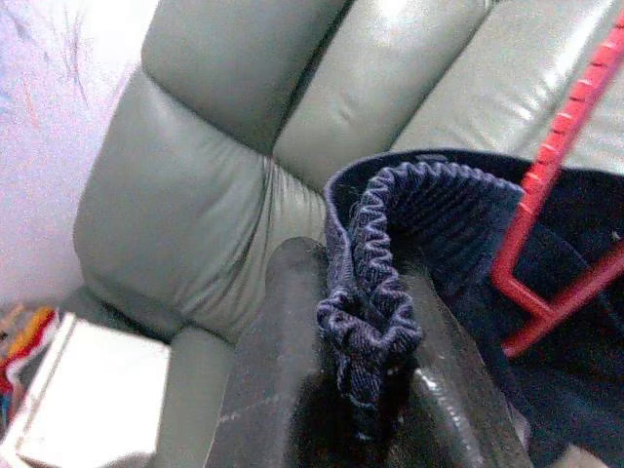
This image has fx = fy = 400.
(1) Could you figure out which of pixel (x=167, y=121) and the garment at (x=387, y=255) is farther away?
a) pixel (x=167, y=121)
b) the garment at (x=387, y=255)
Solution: a)
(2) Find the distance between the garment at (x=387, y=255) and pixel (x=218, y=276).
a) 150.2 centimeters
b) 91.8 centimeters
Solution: b)
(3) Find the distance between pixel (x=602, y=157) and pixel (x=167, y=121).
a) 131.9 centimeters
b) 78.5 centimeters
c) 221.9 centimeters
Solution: b)
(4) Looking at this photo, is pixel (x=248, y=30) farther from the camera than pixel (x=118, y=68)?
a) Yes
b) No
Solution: b)
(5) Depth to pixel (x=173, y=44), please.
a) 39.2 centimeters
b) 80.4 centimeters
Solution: b)
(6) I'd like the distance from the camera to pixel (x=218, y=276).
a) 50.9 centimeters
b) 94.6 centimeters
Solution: b)
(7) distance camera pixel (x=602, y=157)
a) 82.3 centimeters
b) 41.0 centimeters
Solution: b)
